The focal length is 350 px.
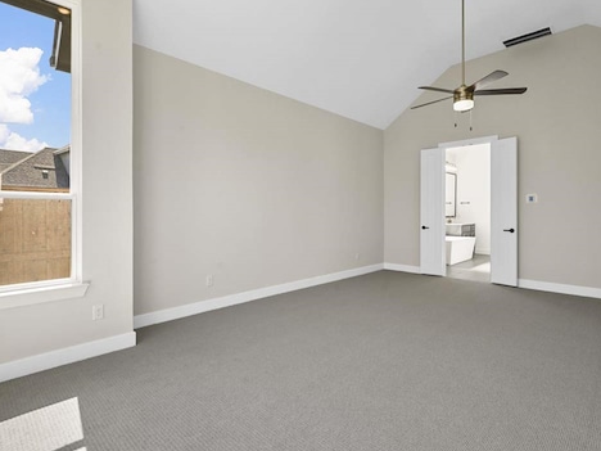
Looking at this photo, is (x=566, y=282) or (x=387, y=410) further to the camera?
(x=566, y=282)

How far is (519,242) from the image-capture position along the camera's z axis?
5.54 m

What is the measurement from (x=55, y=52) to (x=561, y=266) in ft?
21.8

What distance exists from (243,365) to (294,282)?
103 inches

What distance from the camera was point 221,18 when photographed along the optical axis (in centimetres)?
359

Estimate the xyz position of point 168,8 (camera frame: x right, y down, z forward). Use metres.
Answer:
(-1.29, -2.12, 3.33)

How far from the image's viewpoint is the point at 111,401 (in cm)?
220

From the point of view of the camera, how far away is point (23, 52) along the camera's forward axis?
8.58ft

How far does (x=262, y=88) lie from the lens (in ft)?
15.5

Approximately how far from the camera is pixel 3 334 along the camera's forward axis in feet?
8.03

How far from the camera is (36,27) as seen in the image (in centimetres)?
266

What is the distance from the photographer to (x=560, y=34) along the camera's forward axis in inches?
201

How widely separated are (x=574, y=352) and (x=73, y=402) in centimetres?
385

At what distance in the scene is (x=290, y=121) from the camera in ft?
17.0

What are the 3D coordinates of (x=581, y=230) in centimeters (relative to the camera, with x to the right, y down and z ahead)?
(405, 7, 505)

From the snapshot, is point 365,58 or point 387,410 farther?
point 365,58

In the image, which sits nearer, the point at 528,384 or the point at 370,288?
the point at 528,384

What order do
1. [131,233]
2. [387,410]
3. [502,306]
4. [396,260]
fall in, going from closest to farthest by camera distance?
[387,410] → [131,233] → [502,306] → [396,260]

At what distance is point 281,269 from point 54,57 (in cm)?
354

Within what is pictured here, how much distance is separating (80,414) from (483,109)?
6527 mm

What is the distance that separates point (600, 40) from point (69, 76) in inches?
256

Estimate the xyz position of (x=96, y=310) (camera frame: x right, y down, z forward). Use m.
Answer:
(-1.71, 0.71, 2.91)

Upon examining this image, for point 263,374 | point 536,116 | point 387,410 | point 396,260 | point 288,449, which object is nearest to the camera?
point 288,449
